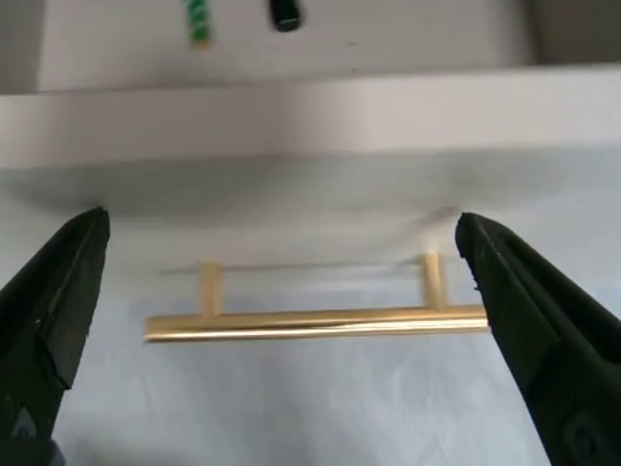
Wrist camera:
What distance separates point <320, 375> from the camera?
57.7 cm
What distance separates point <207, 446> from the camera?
58.7 cm
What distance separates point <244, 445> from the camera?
59.4 cm
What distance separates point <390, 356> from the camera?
58.8 cm
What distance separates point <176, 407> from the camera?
57.9 cm
